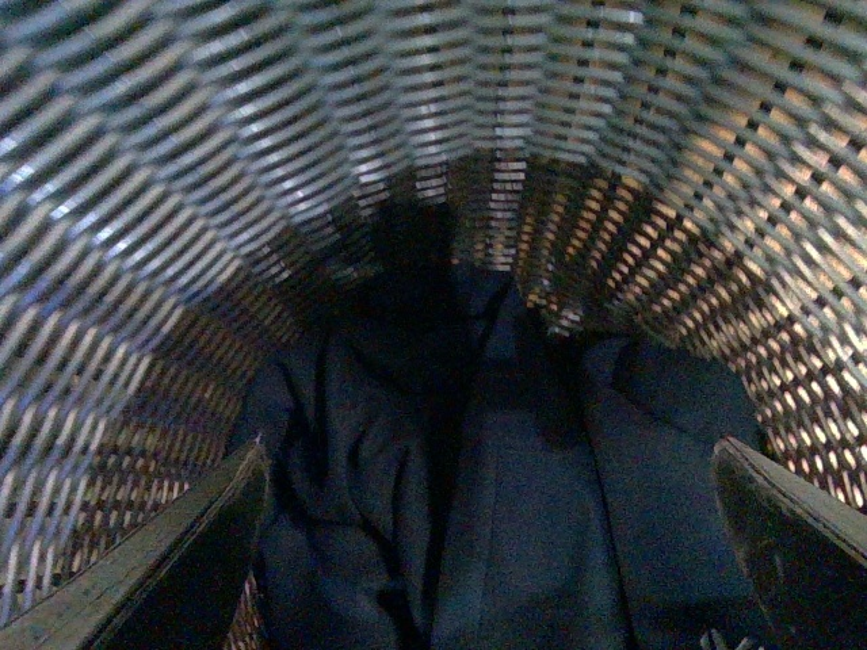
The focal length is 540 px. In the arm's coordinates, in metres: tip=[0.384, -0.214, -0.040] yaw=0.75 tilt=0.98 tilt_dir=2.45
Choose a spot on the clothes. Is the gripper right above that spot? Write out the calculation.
Clothes: pixel (541, 543)
Spot straight below the gripper: (513, 536)
Offset right in the image ≈ 0.012 m
Offset up in the image ≈ -0.003 m
Image right, in the arm's axes = (cos(yaw), sin(yaw)) = (cos(0.75), sin(0.75)) = (0.732, 0.682)
Image up, in the arm's axes = (-sin(yaw), cos(yaw)) = (-0.682, 0.732)
Move = offset right × image right + offset up × image up = 0.012 × (0.732, 0.682) + (-0.003) × (-0.682, 0.732) = (0.011, 0.006) m
Target = tip + move = (0.384, -0.214) + (0.011, 0.006) = (0.395, -0.208) m
Length of the move = √(0.011² + 0.006²) = 0.013 m
Lined up (within 0.02 m)? 0.013 < 0.02, so yes
